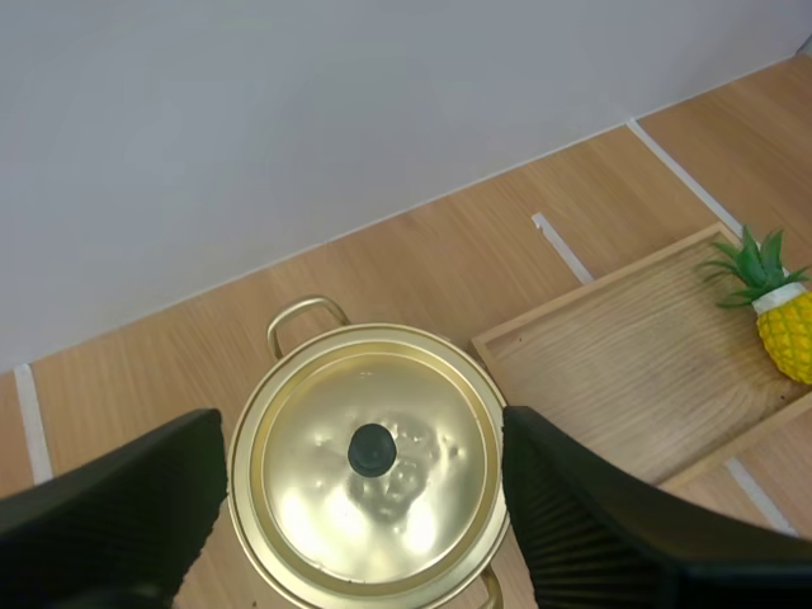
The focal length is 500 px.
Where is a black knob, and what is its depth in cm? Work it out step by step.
Pixel: (371, 447)
Endpoints: (348, 450), (396, 450)
Span in pixels = 396 − 348 = 48 px
Physical span ≈ 2.6 cm
Distance = focal length × physical span ÷ span in pixels = 500 × 2.6 ÷ 48 = 27.1 cm
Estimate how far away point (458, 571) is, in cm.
26.1
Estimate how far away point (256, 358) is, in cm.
39.7
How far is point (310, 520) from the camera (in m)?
0.276
